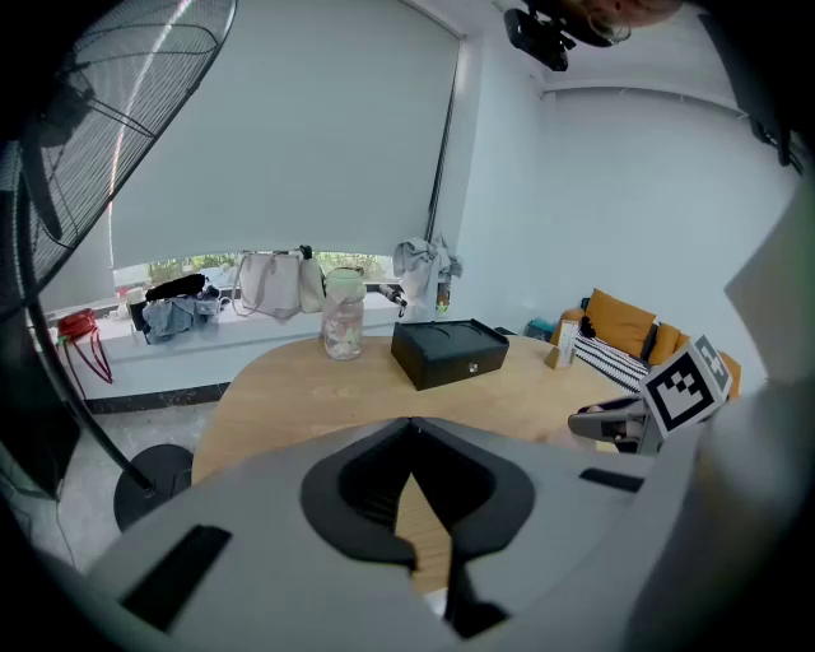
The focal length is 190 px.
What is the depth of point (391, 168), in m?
0.897
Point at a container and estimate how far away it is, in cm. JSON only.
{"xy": [344, 308], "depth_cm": 34.7}
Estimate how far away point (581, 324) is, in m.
1.062
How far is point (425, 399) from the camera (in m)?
0.327
